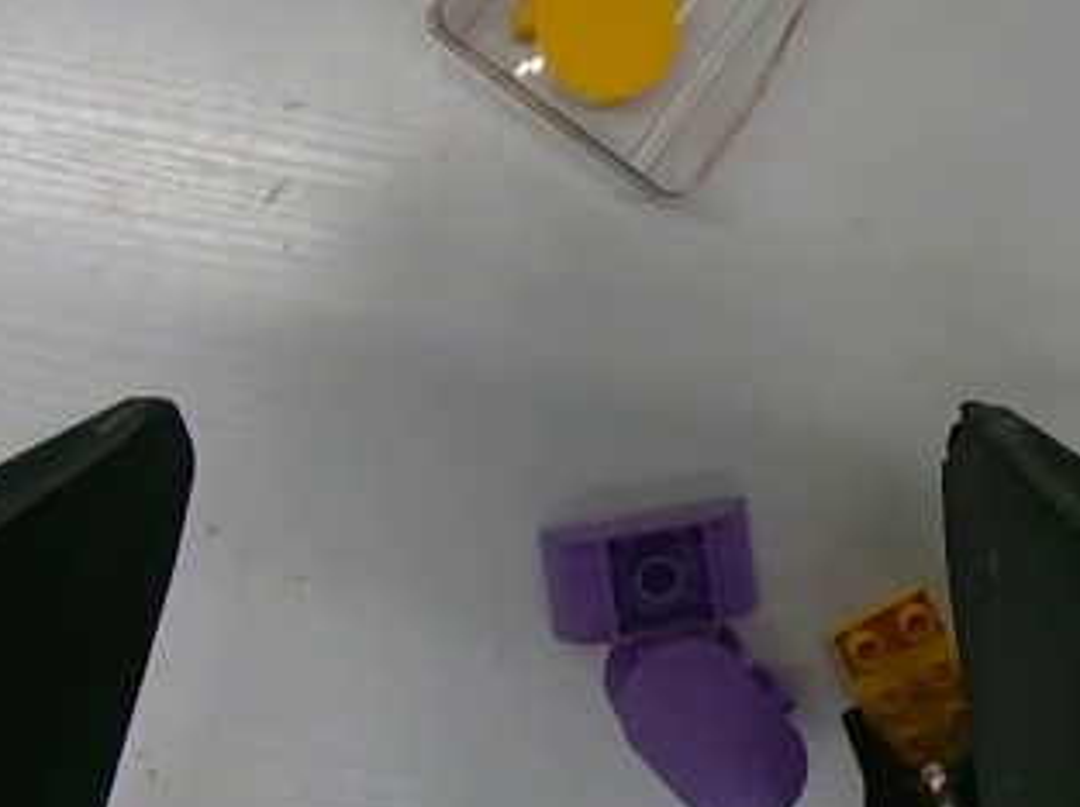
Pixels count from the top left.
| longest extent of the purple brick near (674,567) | 6 cm |
